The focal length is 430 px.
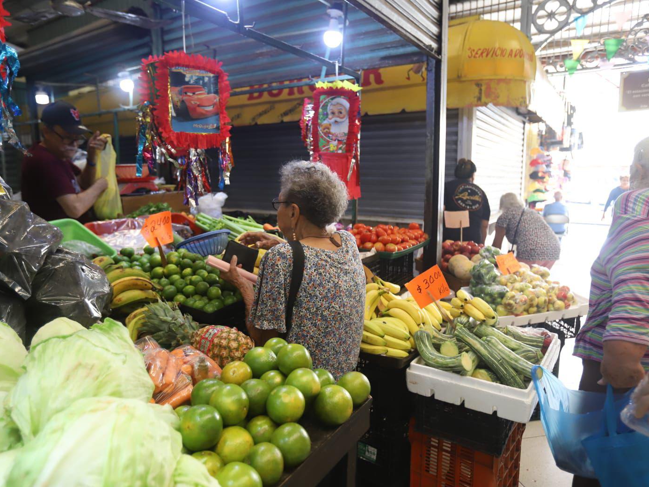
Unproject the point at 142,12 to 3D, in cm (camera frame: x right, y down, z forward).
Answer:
(-288, -364, 662)

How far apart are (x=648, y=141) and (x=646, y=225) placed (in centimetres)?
50

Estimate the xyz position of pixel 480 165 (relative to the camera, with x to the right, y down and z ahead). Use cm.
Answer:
(303, -152, 838)

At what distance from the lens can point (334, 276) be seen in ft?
7.29

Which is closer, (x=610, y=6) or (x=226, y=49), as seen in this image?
(x=226, y=49)

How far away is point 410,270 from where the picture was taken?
4.76 metres

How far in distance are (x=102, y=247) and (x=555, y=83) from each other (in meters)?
18.3

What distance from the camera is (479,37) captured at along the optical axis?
6.31m

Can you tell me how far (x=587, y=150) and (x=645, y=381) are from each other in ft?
97.4

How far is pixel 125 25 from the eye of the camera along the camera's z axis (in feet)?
23.0

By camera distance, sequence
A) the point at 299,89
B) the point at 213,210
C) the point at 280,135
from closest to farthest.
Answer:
the point at 213,210 → the point at 299,89 → the point at 280,135

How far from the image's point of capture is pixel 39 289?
1.65 meters

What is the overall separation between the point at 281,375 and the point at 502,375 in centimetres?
155

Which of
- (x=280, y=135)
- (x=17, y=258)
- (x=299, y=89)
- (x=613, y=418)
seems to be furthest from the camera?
(x=280, y=135)

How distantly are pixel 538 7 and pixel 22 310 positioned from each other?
913 centimetres

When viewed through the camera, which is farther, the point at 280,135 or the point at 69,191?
the point at 280,135

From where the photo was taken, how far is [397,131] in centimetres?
761

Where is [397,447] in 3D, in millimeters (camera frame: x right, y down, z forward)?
(464, 1291, 2712)

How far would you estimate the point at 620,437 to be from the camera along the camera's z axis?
5.98ft

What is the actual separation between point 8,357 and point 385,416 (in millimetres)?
2215

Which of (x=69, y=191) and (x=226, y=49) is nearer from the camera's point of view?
(x=69, y=191)

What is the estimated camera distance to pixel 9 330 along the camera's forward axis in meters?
1.08

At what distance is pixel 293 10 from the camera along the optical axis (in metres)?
5.58
